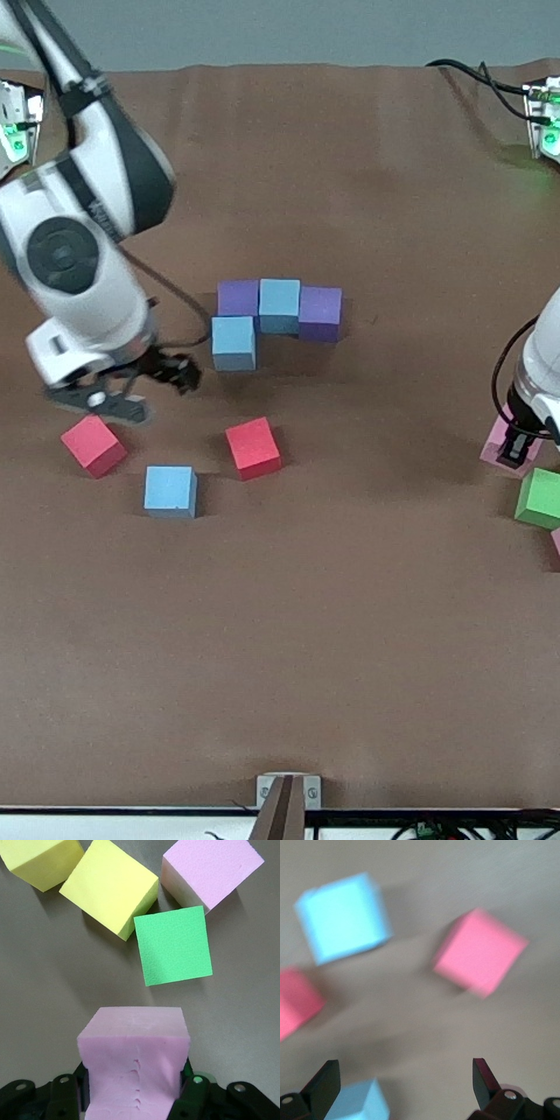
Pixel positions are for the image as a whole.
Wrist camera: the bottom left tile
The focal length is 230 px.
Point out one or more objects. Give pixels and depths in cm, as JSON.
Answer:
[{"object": "pink block", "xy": [132, 1067], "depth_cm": 12.5}]

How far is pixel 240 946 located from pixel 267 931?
3.5cm

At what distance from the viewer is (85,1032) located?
12.7 cm

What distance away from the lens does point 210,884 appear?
7.32 inches

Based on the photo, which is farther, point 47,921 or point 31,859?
point 47,921

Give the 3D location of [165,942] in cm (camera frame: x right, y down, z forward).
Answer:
(2.2, -3.2, 19.3)

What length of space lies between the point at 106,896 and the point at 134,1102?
157mm

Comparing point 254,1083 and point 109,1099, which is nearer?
point 109,1099

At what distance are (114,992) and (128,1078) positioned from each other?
0.143 metres

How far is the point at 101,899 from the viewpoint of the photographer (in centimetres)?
19.3

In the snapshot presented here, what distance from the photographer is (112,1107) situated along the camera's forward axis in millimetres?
131

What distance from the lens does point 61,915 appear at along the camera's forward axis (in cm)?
25.6

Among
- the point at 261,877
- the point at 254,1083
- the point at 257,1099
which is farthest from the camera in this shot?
the point at 254,1083

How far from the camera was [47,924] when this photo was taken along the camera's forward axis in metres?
0.257

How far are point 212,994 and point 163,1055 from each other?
0.154 metres

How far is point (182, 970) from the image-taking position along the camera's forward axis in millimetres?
194

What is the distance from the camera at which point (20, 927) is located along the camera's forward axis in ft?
0.851

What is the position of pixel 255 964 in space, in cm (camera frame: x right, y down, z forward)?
(13.2, -1.8, 25.0)
